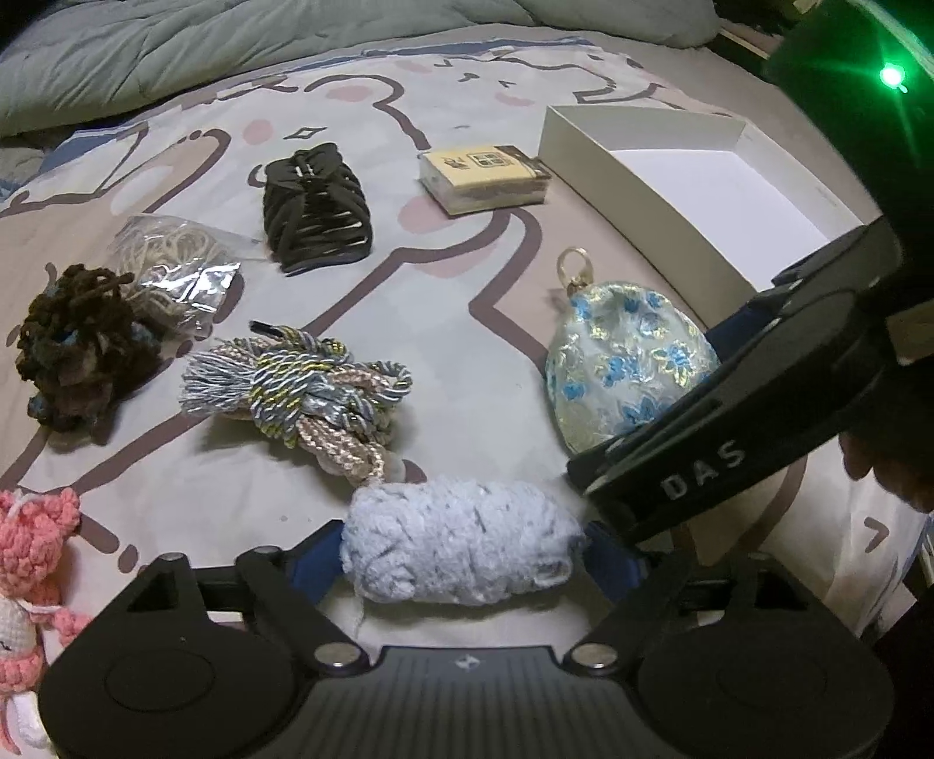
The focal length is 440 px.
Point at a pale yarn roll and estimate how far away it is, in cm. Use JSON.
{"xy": [462, 549], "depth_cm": 12.3}
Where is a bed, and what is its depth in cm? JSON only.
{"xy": [467, 327], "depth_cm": 21.2}
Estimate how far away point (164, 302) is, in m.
0.178
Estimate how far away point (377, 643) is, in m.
0.145
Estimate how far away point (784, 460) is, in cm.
7.5
